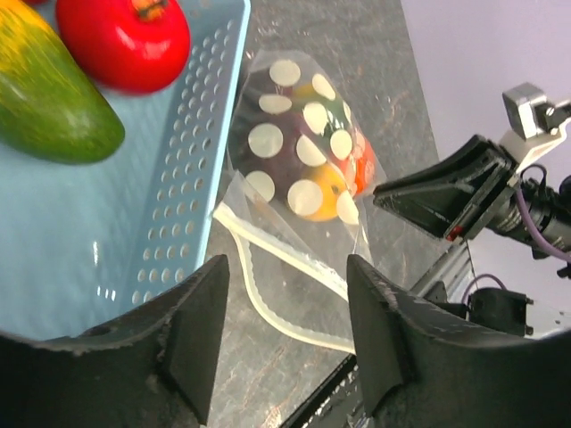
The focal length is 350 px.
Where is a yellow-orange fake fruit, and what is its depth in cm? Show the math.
Location: (319, 198)
Edges: (295, 213), (348, 190)
Span in pixels = sqrt((348 - 295)^2 + (213 - 190)^2) = 58 px
Actual span: about 5.2 cm
Distance from the camera = focal length * actual span / span in pixels = 350 * 5.2 / 58 = 31.4 cm
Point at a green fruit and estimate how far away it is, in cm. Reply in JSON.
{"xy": [56, 118], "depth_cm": 18.5}
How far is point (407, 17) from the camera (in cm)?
76.8
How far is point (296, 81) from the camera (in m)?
0.327
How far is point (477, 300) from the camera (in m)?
0.520
